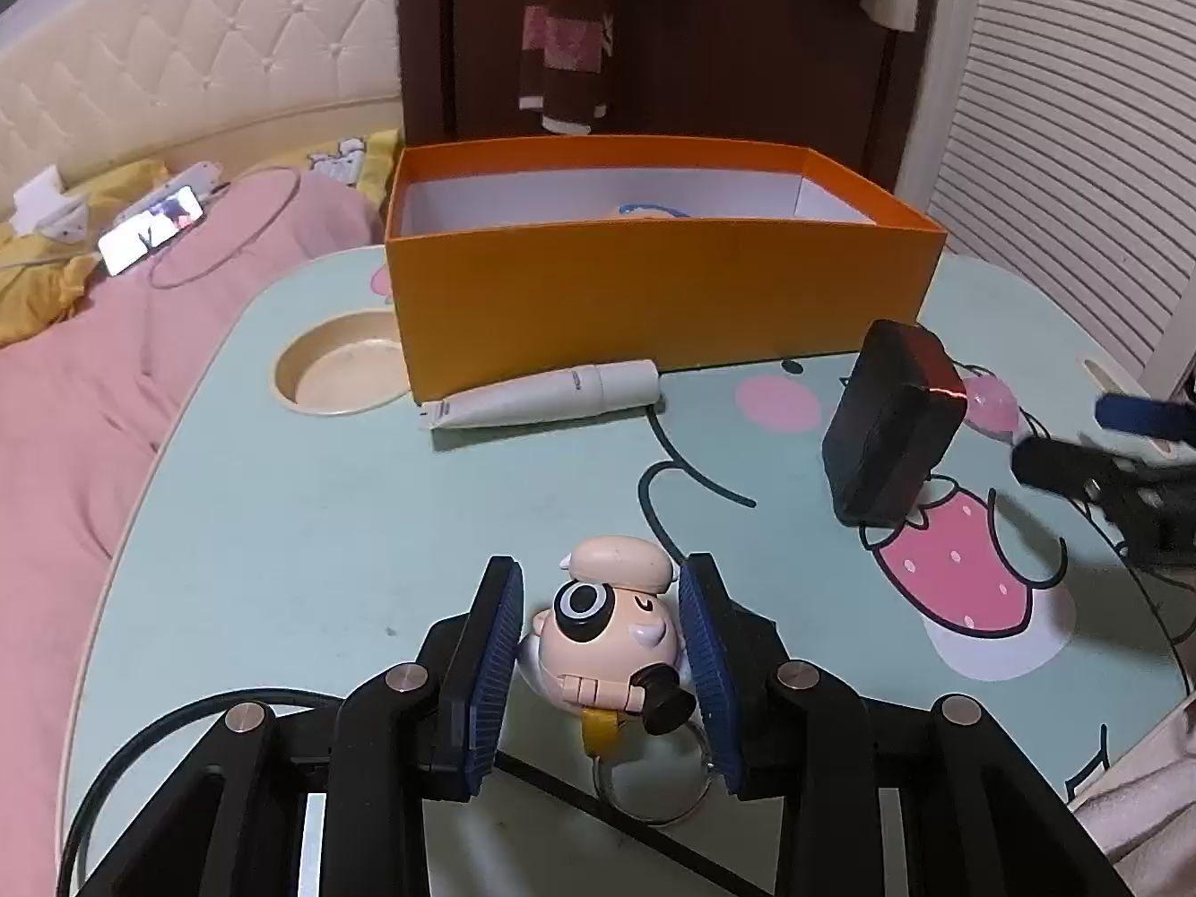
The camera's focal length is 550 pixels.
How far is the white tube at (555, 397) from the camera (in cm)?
18.9
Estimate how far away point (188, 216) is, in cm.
55.0
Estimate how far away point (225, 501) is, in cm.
15.9
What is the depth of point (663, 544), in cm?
16.0
